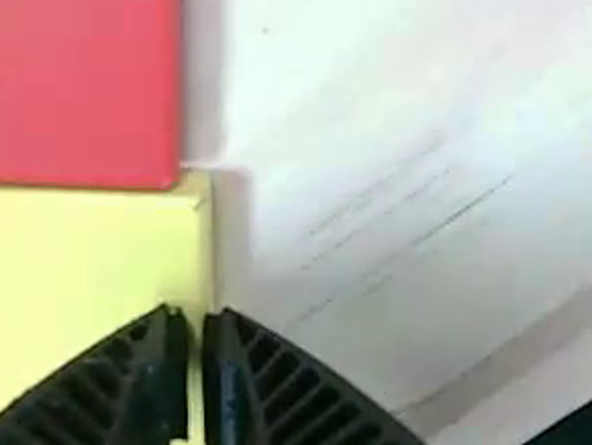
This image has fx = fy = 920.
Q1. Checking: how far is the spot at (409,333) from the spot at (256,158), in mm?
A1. That's roughly 36 mm.

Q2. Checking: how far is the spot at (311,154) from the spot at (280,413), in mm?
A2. That's roughly 36 mm.

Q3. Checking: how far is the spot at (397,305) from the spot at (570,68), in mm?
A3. That's roughly 41 mm.

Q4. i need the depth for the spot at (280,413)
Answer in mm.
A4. Close to 110 mm.

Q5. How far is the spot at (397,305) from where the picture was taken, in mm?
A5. The spot at (397,305) sits about 138 mm away.

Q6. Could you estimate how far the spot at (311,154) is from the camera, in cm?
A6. Looks like 13 cm.

